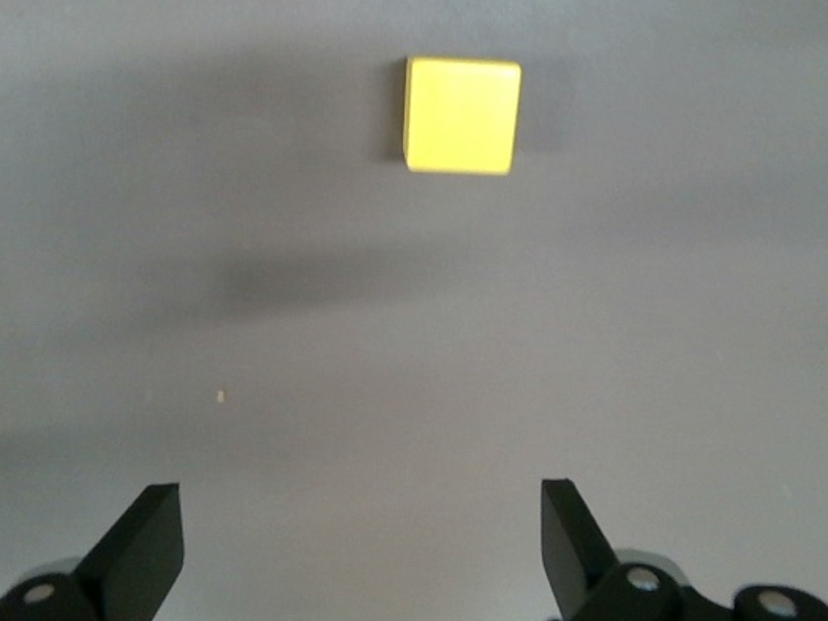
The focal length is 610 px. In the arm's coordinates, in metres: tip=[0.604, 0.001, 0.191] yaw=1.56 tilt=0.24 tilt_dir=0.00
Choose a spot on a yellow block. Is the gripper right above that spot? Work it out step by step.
Yellow block: pixel (459, 100)
Going straight down, the gripper lands at: (377, 255)
Gap right in the picture ~ 0.040 m
Gap up in the picture ~ 0.088 m
Picture right, in the arm's axes = (cos(yaw), sin(yaw)) = (cos(1.56), sin(1.56)) = (0.011, 1.000)
Picture up, in the arm's axes = (-sin(yaw), cos(yaw)) = (-1.000, 0.011)
Move = gap right * picture right + gap up * picture up = 0.040 * (0.011, 1.000) + 0.088 * (-1.000, 0.011) = (-0.088, 0.041) m
Goal = tip + move = (0.604, 0.001) + (-0.088, 0.041) = (0.516, 0.042) m
Length of the move = sqrt((-0.088)**2 + 0.041**2) = 0.097 m
Lined up (within 0.02 m)? 0.097 >= 0.02, so no
